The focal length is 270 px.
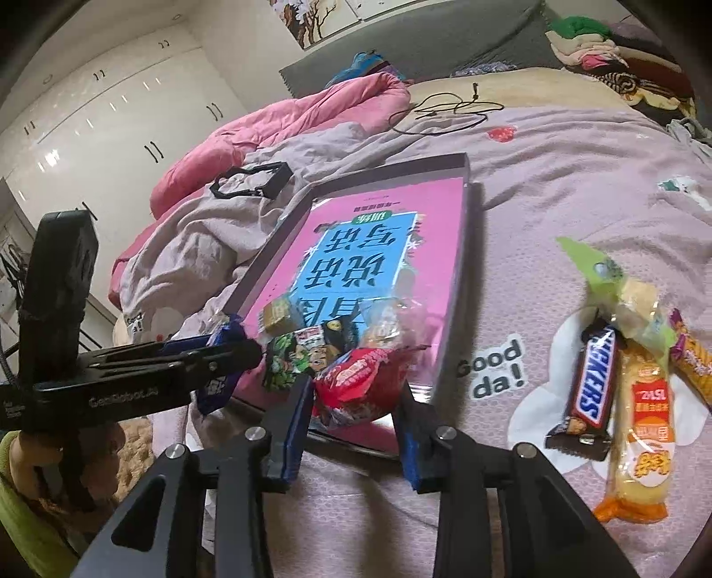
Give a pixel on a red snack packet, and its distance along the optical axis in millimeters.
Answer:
[360,378], 93 millimeters

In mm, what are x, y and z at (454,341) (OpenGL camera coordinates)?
(65, -20, -167)

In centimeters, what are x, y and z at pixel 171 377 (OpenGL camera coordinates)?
(-7.9, -2.9, -9.7)

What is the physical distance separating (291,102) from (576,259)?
1.10 m

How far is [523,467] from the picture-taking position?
0.188 ft

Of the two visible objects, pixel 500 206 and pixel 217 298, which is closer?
pixel 500 206

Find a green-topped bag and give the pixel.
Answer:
[623, 289]

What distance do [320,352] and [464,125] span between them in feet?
1.66

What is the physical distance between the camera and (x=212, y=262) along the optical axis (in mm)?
381

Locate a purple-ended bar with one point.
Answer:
[694,360]

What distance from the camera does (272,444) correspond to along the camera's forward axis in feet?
0.24

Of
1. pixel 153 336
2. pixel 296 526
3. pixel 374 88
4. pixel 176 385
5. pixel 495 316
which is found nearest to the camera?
pixel 176 385

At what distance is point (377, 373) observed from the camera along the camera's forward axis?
0.307 ft

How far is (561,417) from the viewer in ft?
0.35

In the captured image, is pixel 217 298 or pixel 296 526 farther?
pixel 217 298

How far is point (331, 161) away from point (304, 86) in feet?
6.68

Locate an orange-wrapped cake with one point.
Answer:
(642, 444)

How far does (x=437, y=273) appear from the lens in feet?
0.66

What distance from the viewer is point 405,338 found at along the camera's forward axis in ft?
0.48

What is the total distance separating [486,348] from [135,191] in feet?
8.07

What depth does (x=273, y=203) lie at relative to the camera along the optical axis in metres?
0.42
